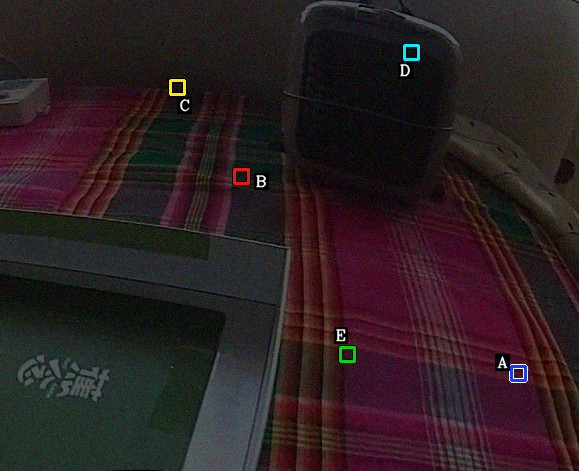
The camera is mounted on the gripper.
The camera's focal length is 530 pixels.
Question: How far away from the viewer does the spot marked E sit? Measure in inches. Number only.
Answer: 9.6

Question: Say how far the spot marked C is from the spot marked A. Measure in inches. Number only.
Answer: 18.1

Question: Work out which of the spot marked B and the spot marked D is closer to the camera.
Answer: spot marked D

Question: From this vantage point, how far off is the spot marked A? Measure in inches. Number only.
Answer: 10.2

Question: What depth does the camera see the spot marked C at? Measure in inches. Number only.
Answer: 22.6

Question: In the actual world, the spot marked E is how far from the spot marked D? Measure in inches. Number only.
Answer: 8.1

